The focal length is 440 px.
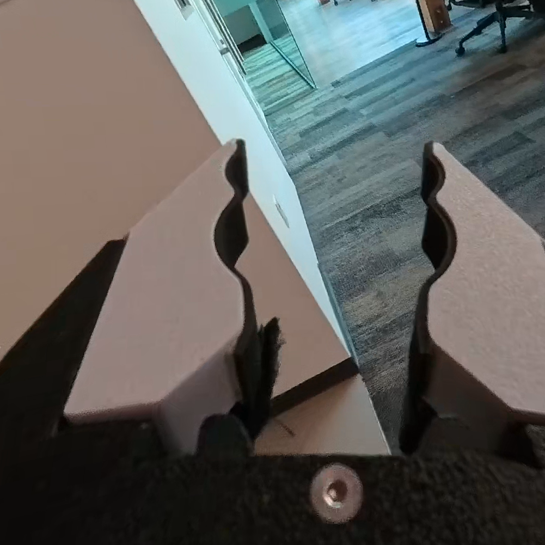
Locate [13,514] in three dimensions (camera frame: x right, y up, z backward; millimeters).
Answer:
(-29, -27, -62)

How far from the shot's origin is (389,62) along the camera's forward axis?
3.61 meters

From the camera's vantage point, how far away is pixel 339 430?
1.44 m

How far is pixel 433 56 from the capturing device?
323.5 centimetres

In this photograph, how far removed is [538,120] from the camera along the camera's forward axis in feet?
6.56

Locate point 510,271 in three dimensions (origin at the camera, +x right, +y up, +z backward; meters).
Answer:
(0.046, 0.001, -0.081)

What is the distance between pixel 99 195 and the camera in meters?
1.07

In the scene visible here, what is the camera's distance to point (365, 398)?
1460 mm

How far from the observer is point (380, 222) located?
2060 millimetres

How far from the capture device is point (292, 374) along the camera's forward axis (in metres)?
1.51

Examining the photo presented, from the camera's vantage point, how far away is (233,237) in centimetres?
10.6
